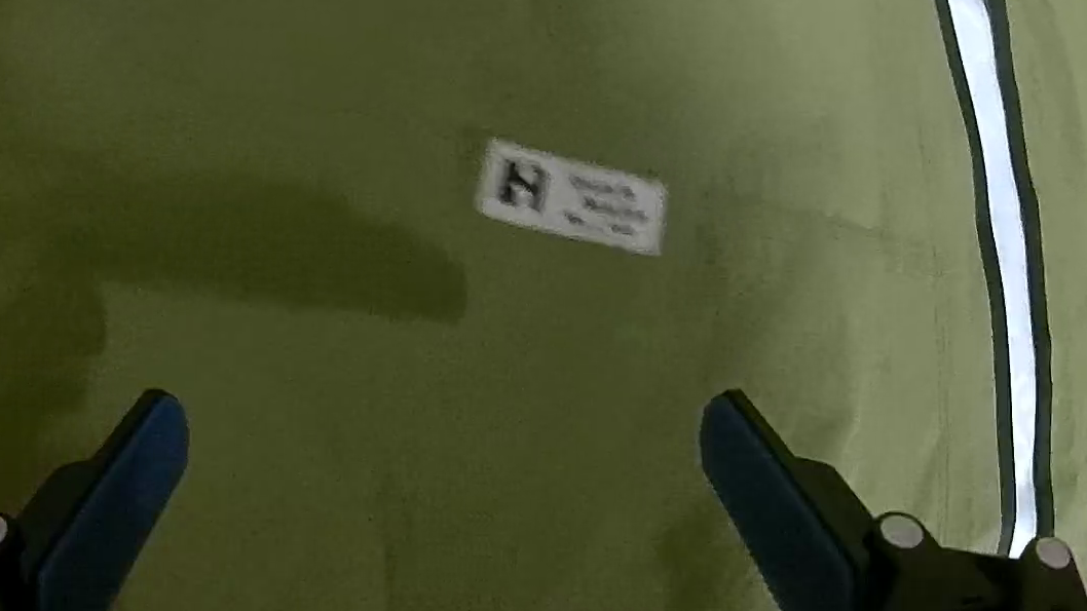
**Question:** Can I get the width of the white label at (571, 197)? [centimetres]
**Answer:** 2.0 centimetres

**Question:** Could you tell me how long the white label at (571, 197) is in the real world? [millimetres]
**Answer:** 49 millimetres

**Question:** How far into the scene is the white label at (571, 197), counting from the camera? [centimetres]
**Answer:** 15.7 centimetres

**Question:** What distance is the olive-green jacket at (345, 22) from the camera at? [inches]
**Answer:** 6.4 inches

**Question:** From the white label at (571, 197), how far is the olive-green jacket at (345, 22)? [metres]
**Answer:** 0.076 metres

